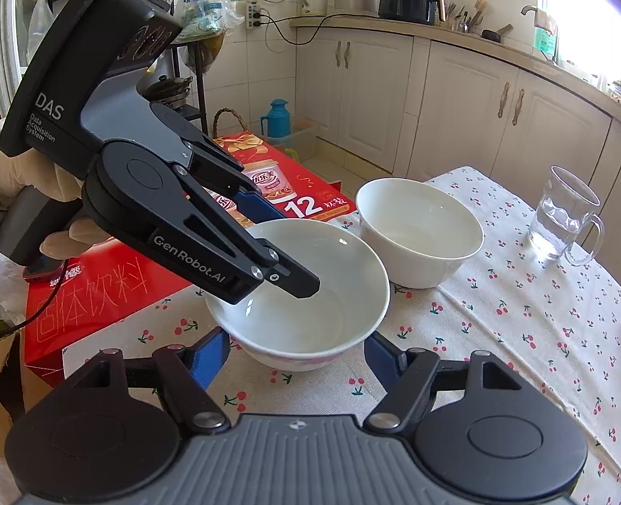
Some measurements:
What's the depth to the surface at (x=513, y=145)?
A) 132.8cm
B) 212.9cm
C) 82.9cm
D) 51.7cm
C) 82.9cm

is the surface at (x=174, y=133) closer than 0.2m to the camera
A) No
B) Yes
B) Yes

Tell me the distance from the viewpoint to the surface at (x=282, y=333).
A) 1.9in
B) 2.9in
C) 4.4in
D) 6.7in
D) 6.7in

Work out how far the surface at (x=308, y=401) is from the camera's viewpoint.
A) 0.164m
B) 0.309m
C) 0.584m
A) 0.164m

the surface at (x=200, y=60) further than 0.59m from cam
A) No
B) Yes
B) Yes

